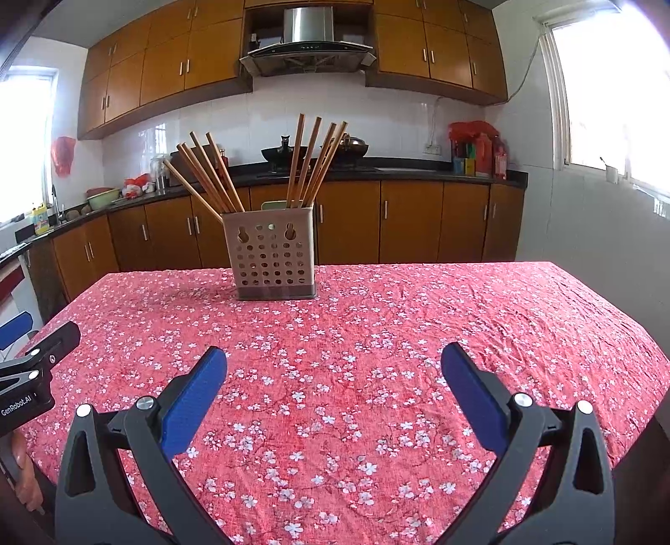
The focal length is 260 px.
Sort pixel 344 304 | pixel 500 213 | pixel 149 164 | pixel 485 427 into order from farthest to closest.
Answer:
pixel 149 164
pixel 500 213
pixel 344 304
pixel 485 427

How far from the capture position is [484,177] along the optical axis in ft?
4.915

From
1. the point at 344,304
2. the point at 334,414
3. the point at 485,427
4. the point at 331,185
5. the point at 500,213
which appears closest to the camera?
the point at 485,427

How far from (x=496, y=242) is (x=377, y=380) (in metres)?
1.835

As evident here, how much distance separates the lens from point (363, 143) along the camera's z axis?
4.989ft

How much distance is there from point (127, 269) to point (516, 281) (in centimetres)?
218.2

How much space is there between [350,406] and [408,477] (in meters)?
0.089

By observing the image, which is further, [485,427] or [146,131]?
[146,131]

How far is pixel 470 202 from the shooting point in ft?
4.944

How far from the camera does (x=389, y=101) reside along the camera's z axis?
1.708 m

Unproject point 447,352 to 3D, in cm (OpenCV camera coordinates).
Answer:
(5.0, 3.5, 10.4)

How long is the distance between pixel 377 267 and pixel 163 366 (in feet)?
1.357

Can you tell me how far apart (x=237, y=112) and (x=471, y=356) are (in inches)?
84.08

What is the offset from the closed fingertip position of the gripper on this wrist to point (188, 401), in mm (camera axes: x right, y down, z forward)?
(-53, 9, -57)

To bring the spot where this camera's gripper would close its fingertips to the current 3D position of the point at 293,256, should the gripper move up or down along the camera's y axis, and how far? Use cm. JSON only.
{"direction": "up", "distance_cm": 5.9}

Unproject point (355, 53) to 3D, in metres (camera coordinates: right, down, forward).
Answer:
(0.136, -1.413, 1.217)

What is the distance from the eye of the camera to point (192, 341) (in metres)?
0.298

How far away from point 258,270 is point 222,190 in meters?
0.132

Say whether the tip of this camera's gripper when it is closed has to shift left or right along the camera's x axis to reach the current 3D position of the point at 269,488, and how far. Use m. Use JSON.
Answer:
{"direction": "left", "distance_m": 0.050}

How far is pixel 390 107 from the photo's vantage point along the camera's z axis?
172.7 centimetres

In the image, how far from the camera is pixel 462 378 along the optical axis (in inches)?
3.40

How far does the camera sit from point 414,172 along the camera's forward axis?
1.537m

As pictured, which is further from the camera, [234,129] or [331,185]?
[234,129]

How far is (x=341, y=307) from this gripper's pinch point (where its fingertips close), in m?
0.253

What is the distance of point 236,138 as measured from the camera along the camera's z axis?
1.727 metres

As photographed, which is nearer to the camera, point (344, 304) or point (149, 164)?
point (344, 304)

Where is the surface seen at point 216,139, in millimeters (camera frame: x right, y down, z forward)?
(-940, -1053, 1707)
